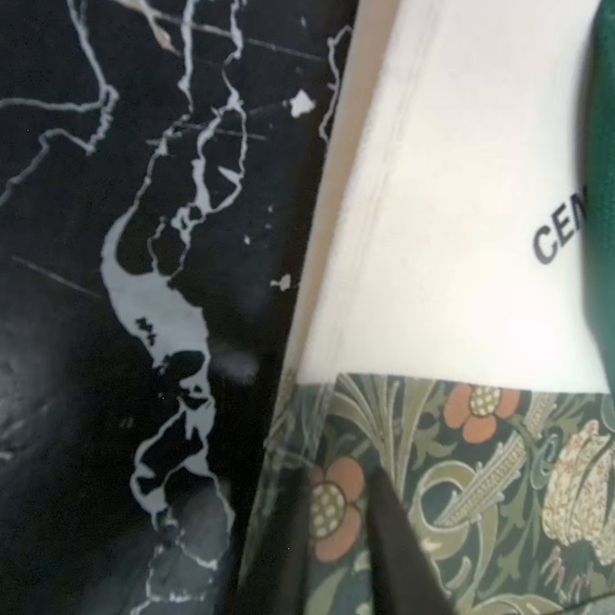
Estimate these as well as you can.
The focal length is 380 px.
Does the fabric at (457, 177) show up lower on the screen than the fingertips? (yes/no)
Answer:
No.
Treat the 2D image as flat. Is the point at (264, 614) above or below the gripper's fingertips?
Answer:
The point at (264, 614) appears below the gripper's fingertips in the 2D image.
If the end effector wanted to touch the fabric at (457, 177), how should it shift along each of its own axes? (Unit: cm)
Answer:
Shift 3.2 cm right, 6.3 cm up and 4.3 cm forward.
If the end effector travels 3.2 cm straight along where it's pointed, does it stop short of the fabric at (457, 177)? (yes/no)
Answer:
Yes
